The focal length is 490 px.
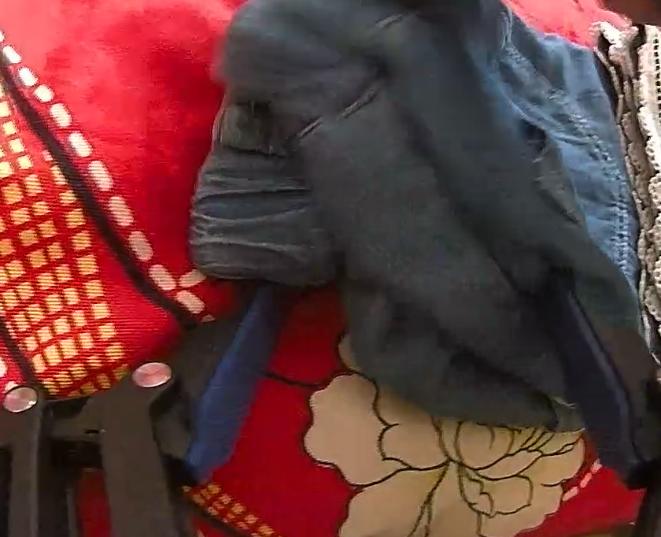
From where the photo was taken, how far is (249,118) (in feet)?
0.336

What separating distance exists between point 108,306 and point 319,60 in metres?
0.068

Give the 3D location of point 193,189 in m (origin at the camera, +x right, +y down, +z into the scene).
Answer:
(-0.033, -0.017, 0.111)

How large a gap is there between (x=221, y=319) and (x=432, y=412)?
0.057m

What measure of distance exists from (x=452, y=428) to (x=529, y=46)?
0.510 feet

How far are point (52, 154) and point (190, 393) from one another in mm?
58

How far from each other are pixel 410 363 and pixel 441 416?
0.023m

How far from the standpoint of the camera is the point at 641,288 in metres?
0.170

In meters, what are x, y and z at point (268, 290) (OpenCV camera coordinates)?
(-0.014, 0.005, 0.107)

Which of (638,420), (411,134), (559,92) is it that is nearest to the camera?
(638,420)

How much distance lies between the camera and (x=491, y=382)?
0.375 feet

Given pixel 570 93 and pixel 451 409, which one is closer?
pixel 451 409

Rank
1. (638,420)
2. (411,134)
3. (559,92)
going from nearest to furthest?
(638,420) < (411,134) < (559,92)

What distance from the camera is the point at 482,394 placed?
0.115m

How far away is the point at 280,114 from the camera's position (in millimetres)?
98

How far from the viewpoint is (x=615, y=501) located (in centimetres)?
15.1

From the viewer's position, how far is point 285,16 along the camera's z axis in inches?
3.63

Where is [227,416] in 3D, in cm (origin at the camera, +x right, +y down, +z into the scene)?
(-1.9, 2.7, 8.5)

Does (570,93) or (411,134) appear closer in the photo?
(411,134)

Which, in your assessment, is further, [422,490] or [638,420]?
[422,490]

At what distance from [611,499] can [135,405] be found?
16.9cm

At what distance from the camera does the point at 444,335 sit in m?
0.107

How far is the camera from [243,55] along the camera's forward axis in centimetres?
9.4
